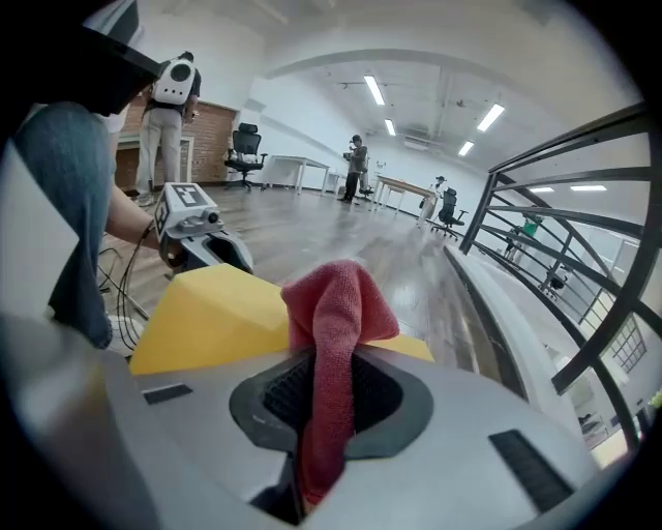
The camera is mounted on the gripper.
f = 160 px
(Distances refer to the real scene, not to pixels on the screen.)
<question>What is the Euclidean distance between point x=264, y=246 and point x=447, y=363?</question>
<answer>80.4 cm</answer>
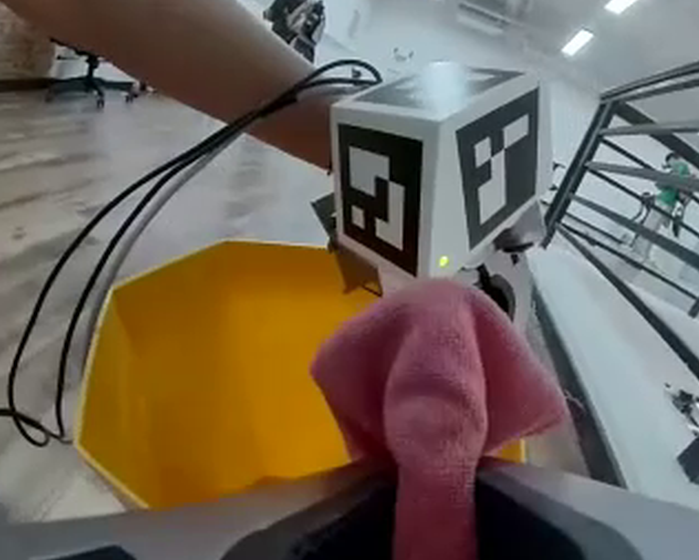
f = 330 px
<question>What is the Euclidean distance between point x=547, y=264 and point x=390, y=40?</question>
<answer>555.8 cm</answer>
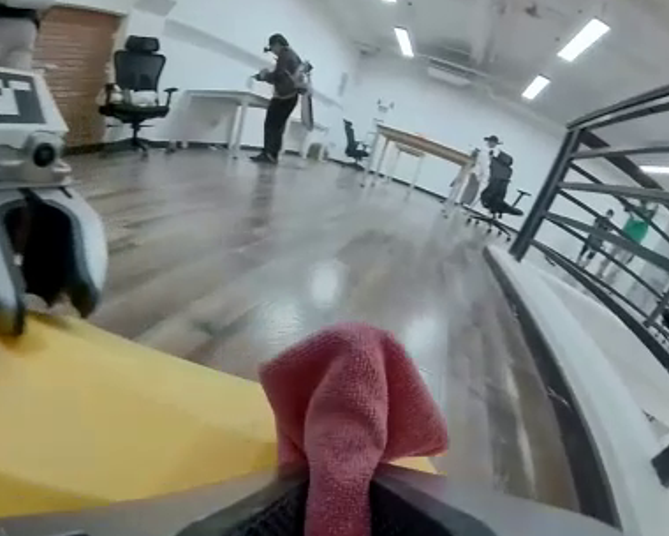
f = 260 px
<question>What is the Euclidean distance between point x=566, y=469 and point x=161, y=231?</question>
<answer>115.1 cm</answer>
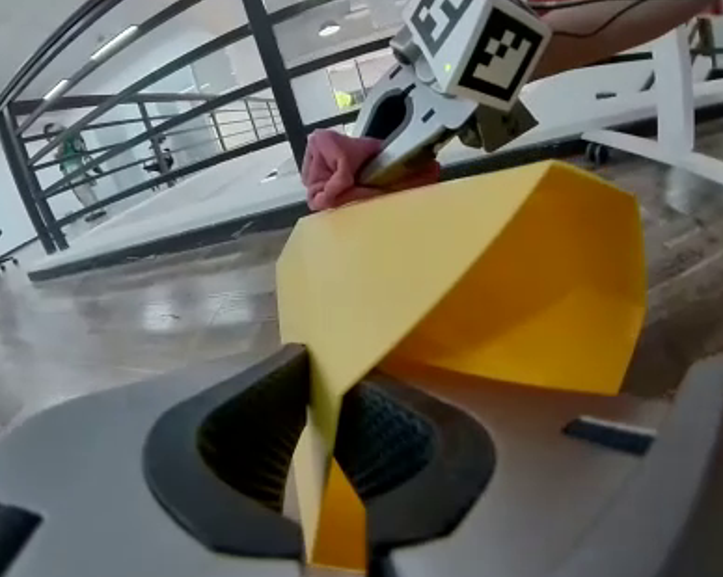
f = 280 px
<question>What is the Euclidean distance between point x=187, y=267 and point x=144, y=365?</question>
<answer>38.1 cm</answer>
